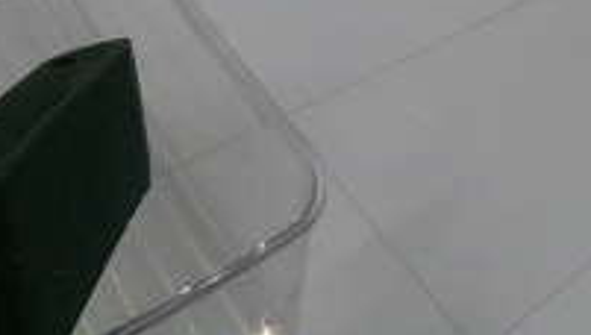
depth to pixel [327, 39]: 9 inches.
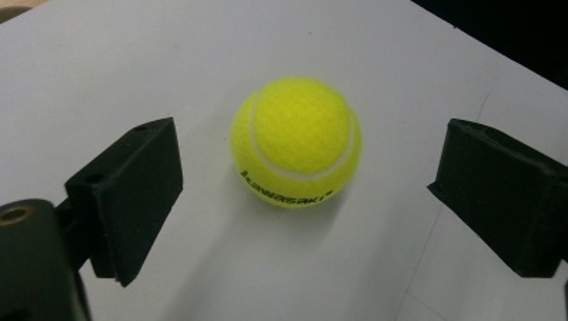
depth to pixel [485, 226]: 3 inches.
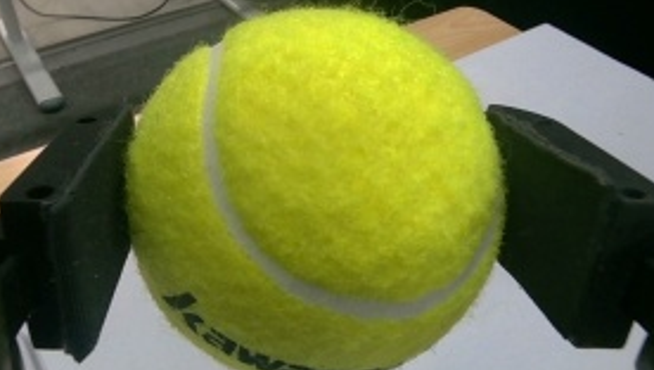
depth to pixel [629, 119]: 19 inches.
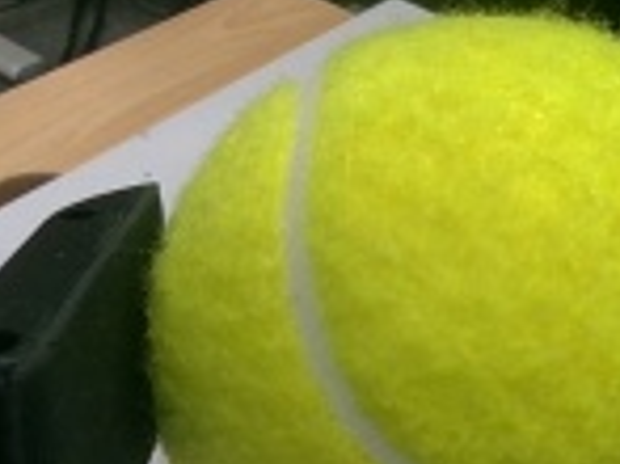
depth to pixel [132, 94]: 20 inches.
